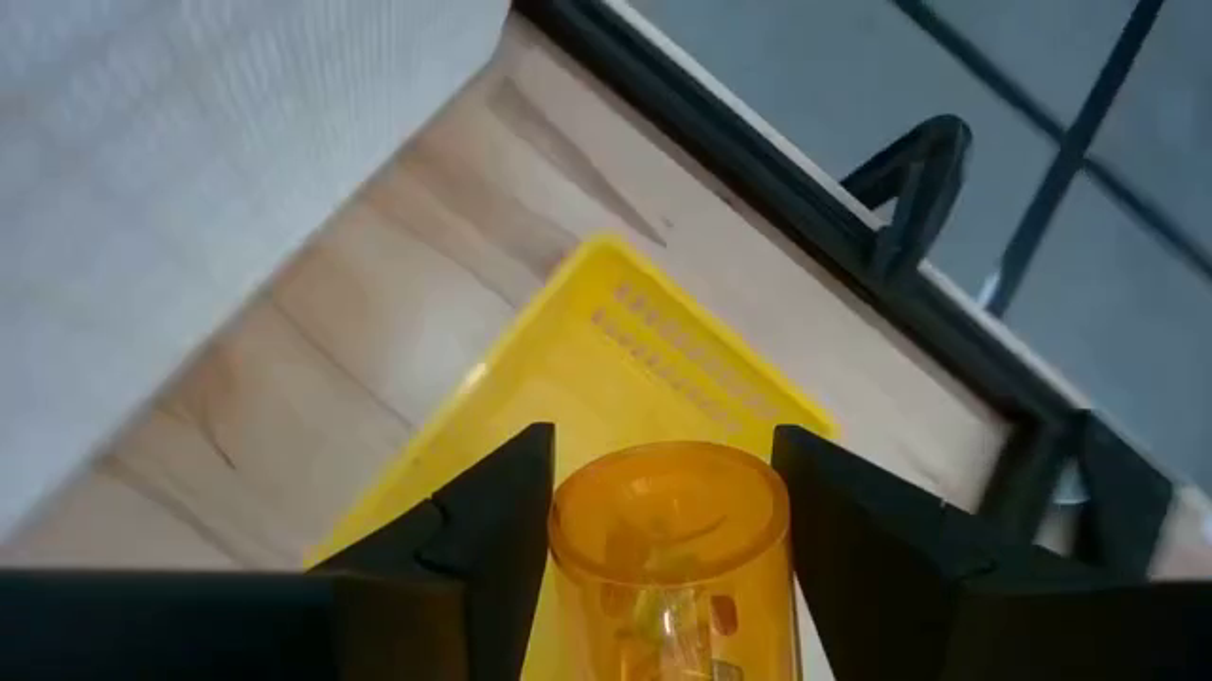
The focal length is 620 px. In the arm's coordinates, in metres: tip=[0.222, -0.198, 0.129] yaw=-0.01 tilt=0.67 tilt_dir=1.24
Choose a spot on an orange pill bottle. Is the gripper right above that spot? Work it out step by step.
Orange pill bottle: at (667, 540)
Where the gripper would land: (667, 449)
Error right in the image ≈ -0.007 m
Error up in the image ≈ -0.014 m
Image right, in the arm's axes = (cos(yaw), sin(yaw)) = (cos(-0.01), sin(-0.01)) = (1.000, -0.010)
Image up, in the arm's axes = (-sin(yaw), cos(yaw)) = (0.010, 1.000)
Move = error right · image right + error up · image up = -0.007 · (1.000, -0.010) + (-0.014) · (0.010, 1.000) = (-0.007, -0.014) m
Target = tip + move = (0.222, -0.198) + (-0.007, -0.014) = (0.215, -0.212) m
Distance to move = √((-0.007)² + (-0.014)²) = 0.016 m
Lined up (within 0.02 m)? 0.016 < 0.02, so yes
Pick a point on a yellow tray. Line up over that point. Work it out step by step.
Yellow tray: at (606, 360)
Where the gripper would land: (667, 449)
Error right in the image ≈ 0.023 m (measured parallel to the ground, though from here the point appears left of the landing spot)
Error up in the image ≈ 0.051 m
Image right, in the arm's axes = (cos(yaw), sin(yaw)) = (cos(-0.01), sin(-0.01)) = (1.000, -0.010)
Image up, in the arm's axes = (-sin(yaw), cos(yaw)) = (0.010, 1.000)
Move = error right · image right + error up · image up = 0.023 · (1.000, -0.010) + 0.051 · (0.010, 1.000) = (0.024, 0.051) m
Target = tip + move = (0.222, -0.198) + (0.024, 0.051) = (0.246, -0.147) m
Distance to move = √(0.024² + 0.051²) = 0.056 m
Lined up already (within 0.02 m)? 0.056 ≥ 0.02, so no
